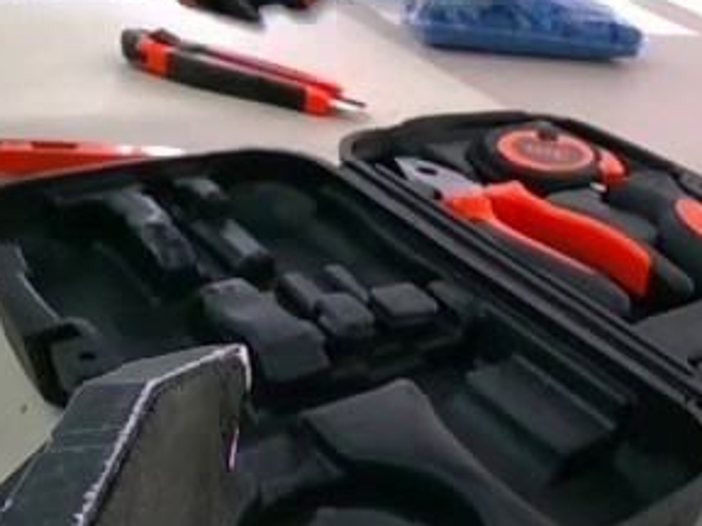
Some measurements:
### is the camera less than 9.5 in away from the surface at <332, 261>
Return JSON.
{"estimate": false}

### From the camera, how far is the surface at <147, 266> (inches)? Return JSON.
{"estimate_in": 13.6}

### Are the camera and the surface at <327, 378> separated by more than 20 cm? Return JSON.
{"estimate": true}

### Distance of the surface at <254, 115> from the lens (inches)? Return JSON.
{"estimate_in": 21.3}

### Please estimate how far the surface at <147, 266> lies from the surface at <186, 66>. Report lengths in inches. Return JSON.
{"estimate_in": 9.9}

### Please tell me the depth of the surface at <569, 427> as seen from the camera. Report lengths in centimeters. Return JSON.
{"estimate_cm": 27.1}

